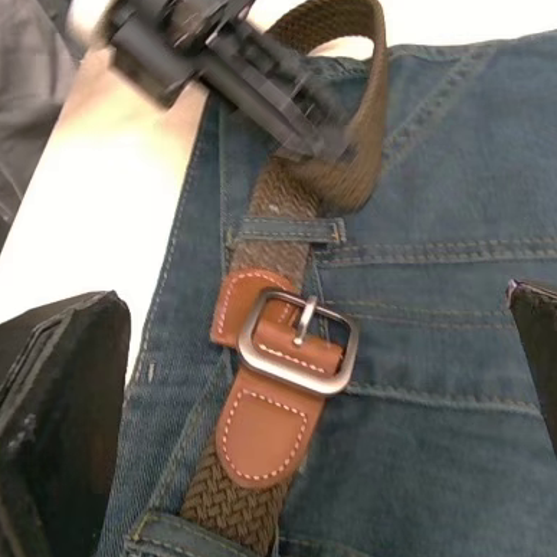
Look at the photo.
* **the belt z-depth:** 18.5 cm
* **the silver buckle_width:** 3.9 cm
